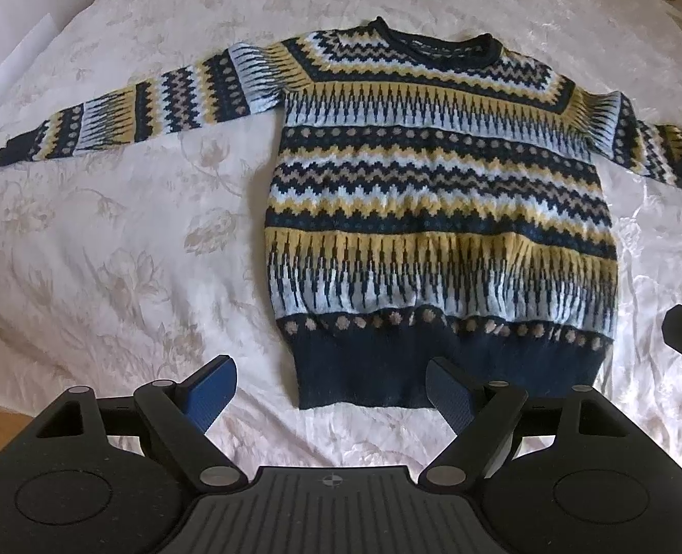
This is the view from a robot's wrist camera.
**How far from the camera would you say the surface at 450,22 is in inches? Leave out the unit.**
20.6

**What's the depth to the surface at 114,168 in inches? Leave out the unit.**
15.3

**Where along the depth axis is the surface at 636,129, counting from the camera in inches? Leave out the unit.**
16.3

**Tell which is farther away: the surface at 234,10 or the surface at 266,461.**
surface at 234,10

